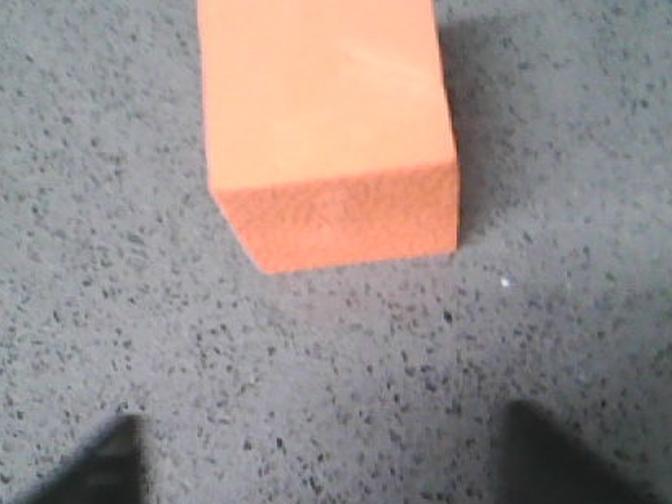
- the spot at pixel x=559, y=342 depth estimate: 8.8 inches.
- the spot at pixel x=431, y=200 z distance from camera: 7.9 inches.
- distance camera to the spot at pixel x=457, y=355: 8.9 inches.
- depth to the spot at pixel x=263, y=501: 8.6 inches.
